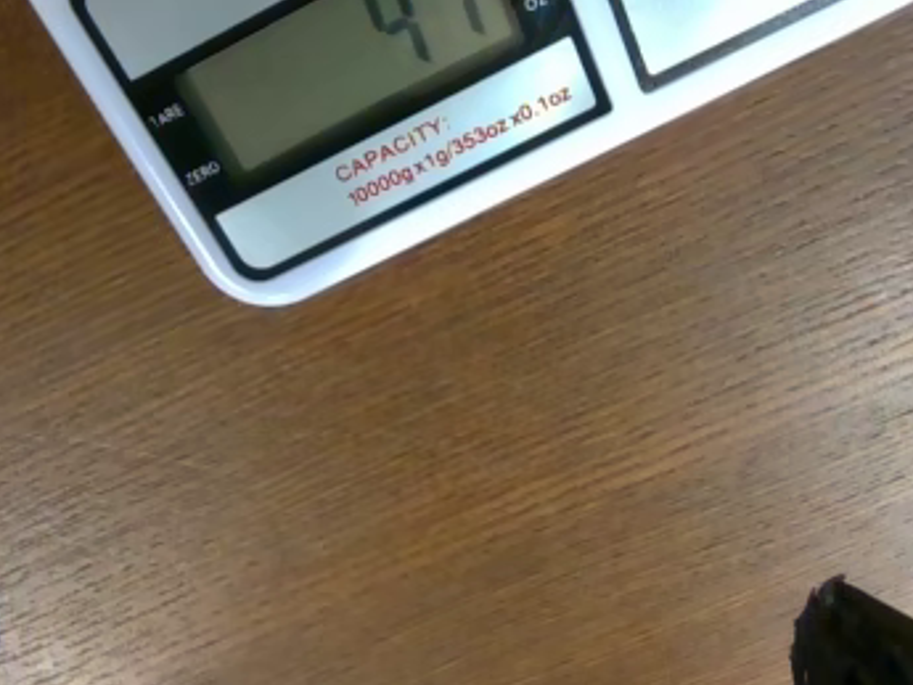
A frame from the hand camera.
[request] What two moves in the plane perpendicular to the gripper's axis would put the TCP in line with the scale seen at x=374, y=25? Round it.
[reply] 1 cm to the left, then 5 cm up
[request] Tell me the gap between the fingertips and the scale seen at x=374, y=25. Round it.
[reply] around 9 cm
